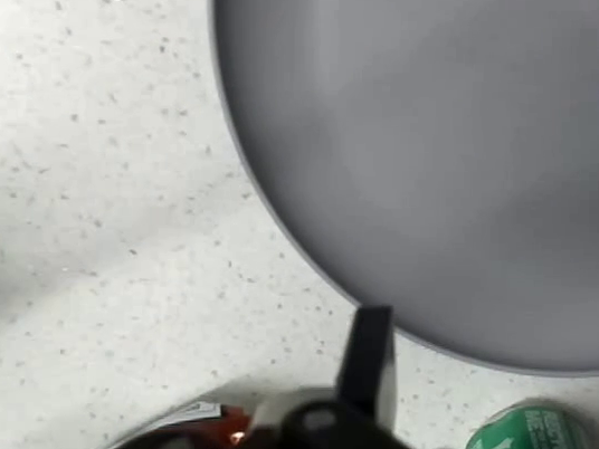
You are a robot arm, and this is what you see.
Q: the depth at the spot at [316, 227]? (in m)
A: 0.313 m.
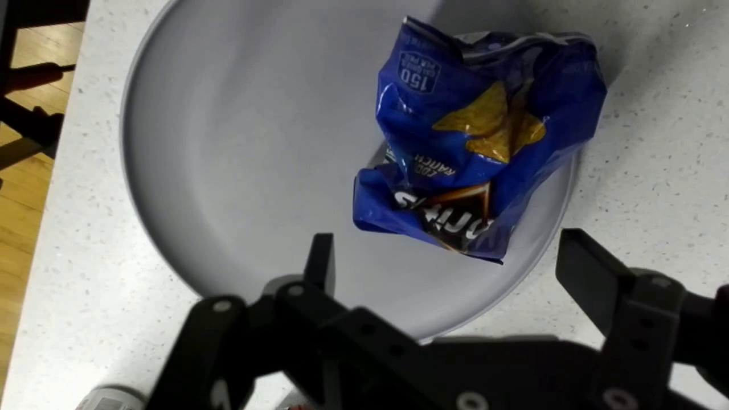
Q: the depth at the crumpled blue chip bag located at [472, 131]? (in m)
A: 0.192 m.
